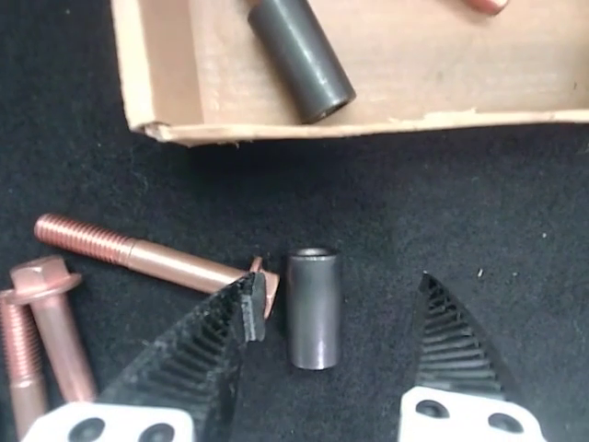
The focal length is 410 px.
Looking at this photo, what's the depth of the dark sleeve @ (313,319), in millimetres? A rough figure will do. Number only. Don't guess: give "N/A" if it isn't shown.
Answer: 128
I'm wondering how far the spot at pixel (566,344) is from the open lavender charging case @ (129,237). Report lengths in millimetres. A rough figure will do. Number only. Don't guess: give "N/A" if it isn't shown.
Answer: N/A
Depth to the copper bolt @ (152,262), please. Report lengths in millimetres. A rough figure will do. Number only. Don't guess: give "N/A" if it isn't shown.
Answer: 127
